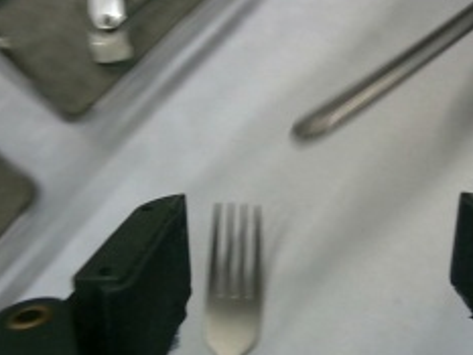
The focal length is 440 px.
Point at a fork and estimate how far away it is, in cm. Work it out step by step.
Pixel: (232, 309)
Edges: (207, 319), (258, 321)
Apparent size = √((258 − 207)² + (321 − 319)²) = 51 px
Real size ≈ 2.1 cm
Depth = focal length × real size ÷ apparent size = 440 × 2.1 ÷ 51 = 18.1 cm
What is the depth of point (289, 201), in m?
0.20
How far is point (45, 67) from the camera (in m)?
0.17
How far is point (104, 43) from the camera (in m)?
0.19
